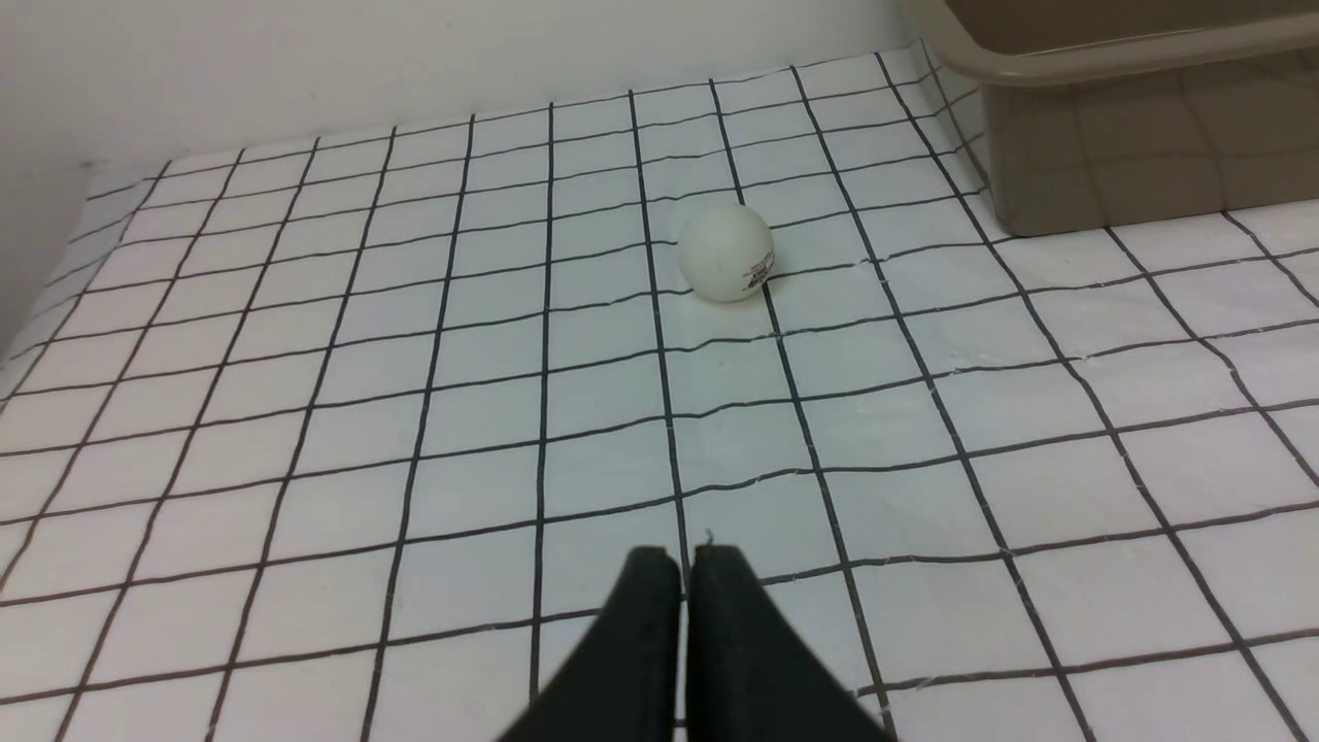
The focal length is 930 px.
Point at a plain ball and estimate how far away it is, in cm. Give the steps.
Pixel: (725, 245)
Edges: (686, 279), (767, 226)
Size in pixels = √((767 - 686)² + (279 - 226)²) = 97 px
Real size ≈ 3.9 cm
Depth = focal length · real size / size in pixels = 930 · 3.9 / 97 = 37.4 cm
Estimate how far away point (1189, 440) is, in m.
0.30
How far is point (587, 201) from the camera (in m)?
0.47
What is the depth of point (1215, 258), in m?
0.36
